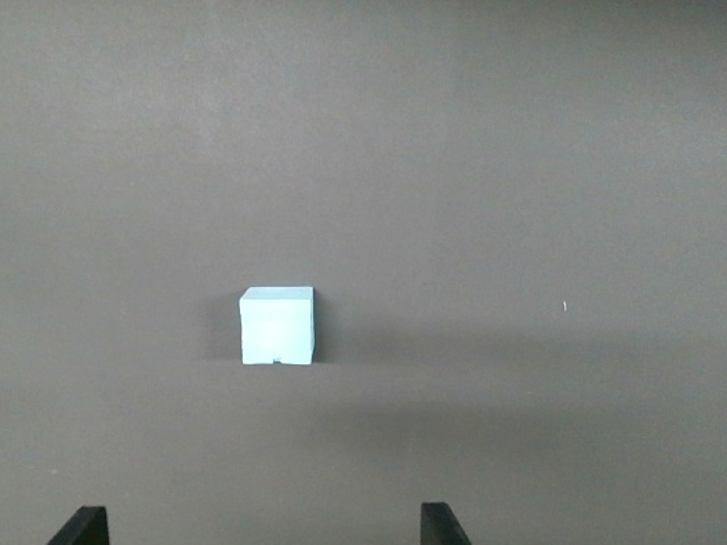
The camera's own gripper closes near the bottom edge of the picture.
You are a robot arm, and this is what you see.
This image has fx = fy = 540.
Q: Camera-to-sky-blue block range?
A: 18.1 inches.
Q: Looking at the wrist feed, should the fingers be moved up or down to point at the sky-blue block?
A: Up.
